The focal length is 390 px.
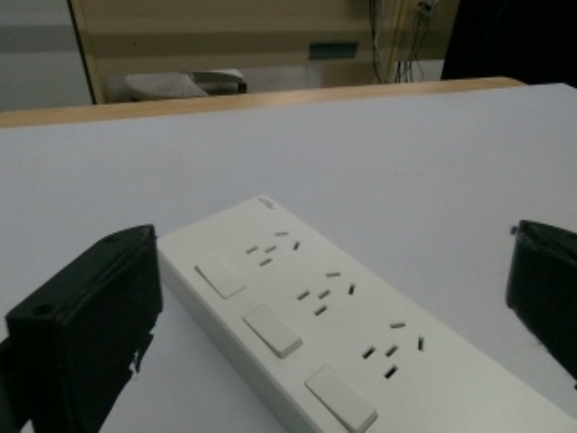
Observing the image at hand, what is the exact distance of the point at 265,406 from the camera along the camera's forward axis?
17.9cm

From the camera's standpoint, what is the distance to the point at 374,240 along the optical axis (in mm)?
278

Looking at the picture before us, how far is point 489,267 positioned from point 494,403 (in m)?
0.121

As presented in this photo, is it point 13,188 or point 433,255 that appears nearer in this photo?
point 433,255

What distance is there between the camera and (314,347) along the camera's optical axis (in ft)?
0.586

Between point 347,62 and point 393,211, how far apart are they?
1462mm

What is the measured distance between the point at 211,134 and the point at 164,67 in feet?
3.729

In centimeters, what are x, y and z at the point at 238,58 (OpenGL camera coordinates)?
(-18.4, 59.0, -145.4)

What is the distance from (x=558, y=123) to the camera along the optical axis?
485 mm

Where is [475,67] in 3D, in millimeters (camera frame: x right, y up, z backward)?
(687, 547, -1421)

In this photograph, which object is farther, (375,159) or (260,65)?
(260,65)

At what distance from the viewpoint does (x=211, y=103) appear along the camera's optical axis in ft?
1.635

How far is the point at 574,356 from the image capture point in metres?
0.075

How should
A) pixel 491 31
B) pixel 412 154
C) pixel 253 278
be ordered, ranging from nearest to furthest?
pixel 253 278
pixel 412 154
pixel 491 31

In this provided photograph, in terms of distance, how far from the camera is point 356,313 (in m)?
0.196

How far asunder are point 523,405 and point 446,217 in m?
0.167

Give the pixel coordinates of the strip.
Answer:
(334, 316)

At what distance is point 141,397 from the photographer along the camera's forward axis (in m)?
0.178
